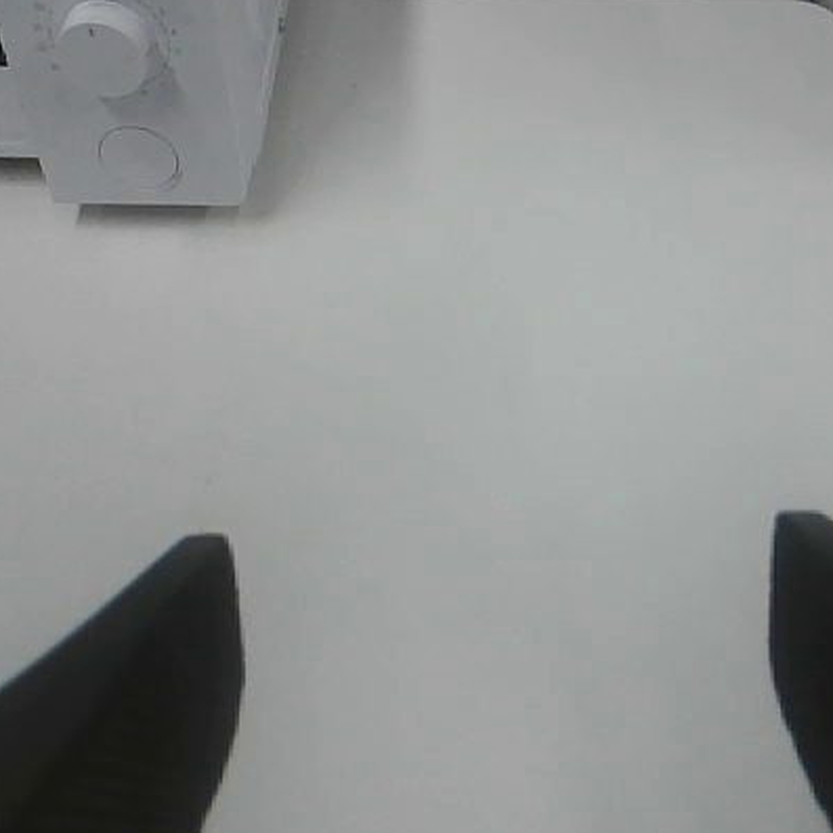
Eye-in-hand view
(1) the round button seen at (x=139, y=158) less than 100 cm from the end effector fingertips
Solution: yes
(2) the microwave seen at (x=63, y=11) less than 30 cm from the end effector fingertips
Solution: no
